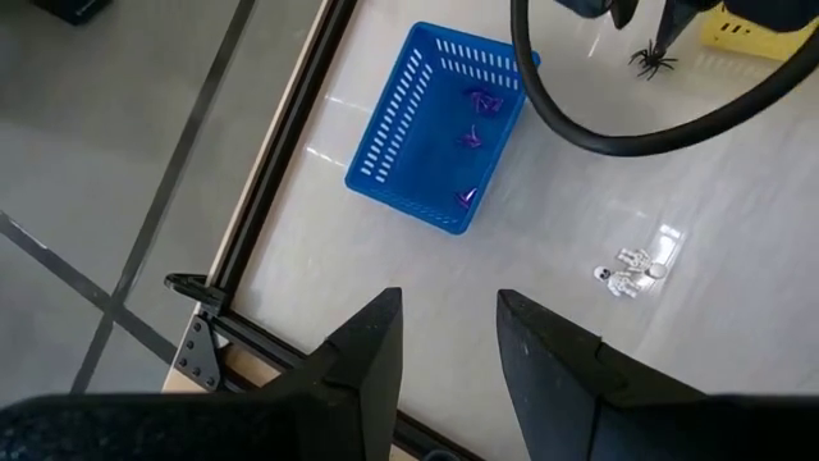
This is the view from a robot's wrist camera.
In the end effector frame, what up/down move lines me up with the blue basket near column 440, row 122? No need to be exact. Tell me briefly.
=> Jog 22 mm up.
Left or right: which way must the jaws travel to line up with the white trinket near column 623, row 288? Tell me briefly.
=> Right, I think.
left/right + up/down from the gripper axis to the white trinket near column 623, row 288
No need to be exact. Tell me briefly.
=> The gripper should go 155 mm right and 96 mm down.
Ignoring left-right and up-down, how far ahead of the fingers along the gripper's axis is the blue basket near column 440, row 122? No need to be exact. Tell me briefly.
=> Looks like 303 mm.
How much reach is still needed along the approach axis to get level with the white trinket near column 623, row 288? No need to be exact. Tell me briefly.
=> It's 196 mm.
